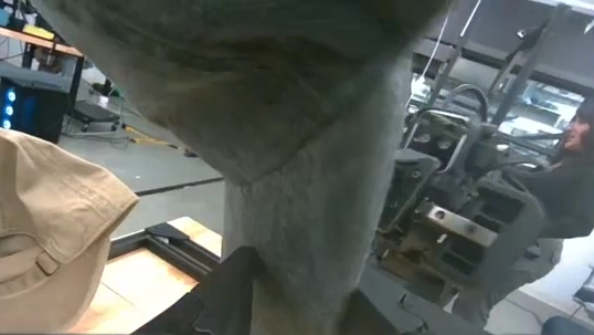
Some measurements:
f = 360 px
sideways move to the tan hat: 23.0 centimeters left.
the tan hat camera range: 32.2 centimeters.
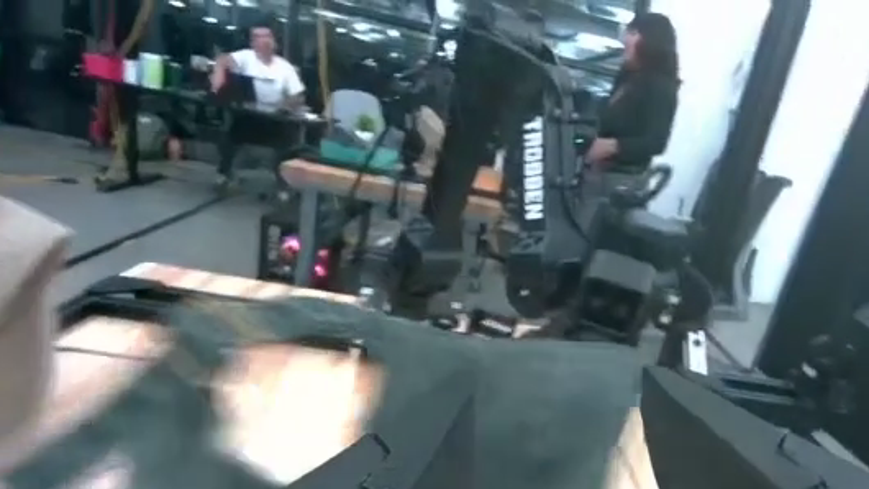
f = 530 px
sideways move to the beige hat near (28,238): 33.3 centimeters left.
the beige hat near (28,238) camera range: 34.8 centimeters.
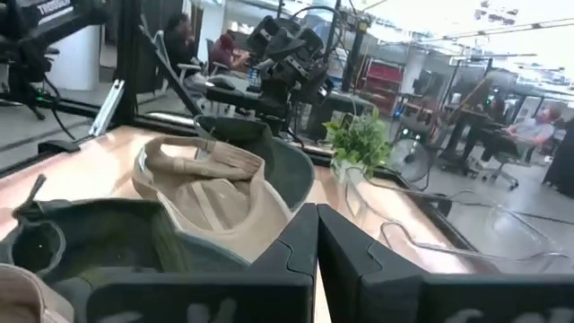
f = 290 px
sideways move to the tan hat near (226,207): 10.7 centimeters left.
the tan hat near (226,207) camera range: 45.1 centimeters.
